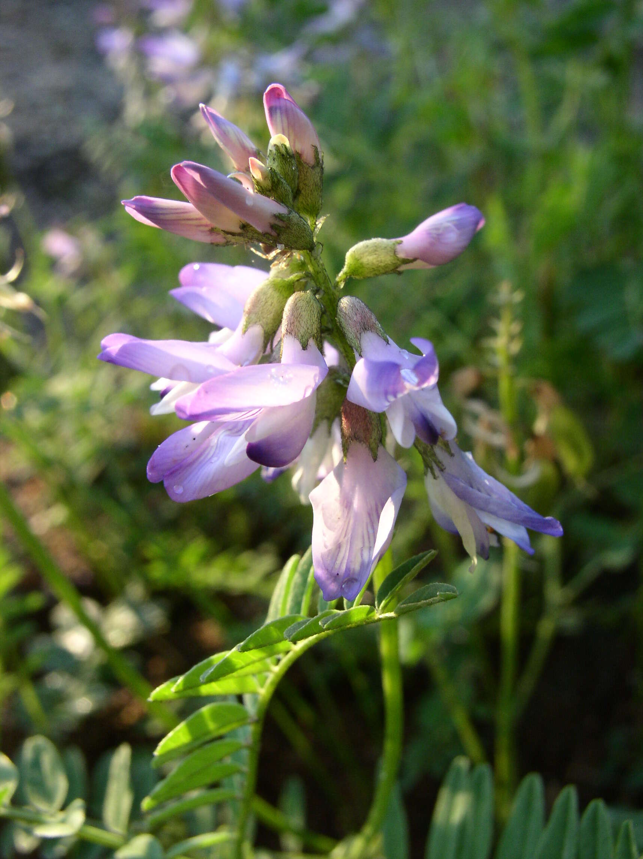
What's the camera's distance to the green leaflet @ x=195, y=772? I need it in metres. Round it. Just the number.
0.11

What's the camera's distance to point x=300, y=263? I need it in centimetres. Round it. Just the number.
11

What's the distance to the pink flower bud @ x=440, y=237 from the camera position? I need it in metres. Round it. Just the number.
0.10

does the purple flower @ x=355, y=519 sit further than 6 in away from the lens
Nope.

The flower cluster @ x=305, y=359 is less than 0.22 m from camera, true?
Yep.

